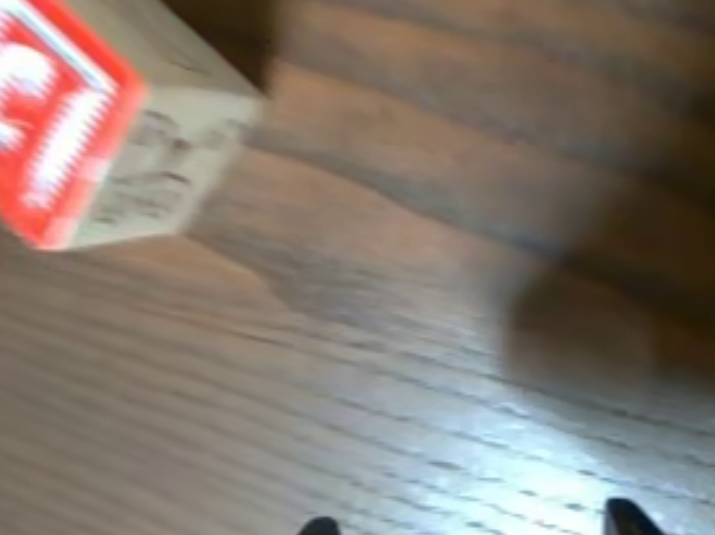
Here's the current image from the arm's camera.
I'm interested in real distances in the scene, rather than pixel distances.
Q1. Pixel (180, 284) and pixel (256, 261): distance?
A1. It's about 0.016 metres.

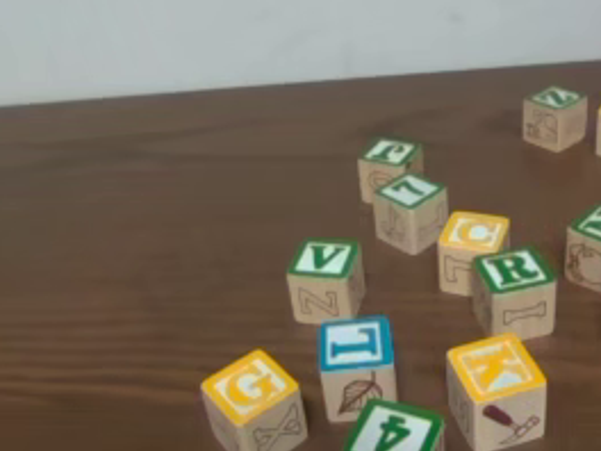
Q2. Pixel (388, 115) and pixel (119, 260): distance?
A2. It's about 0.231 metres.

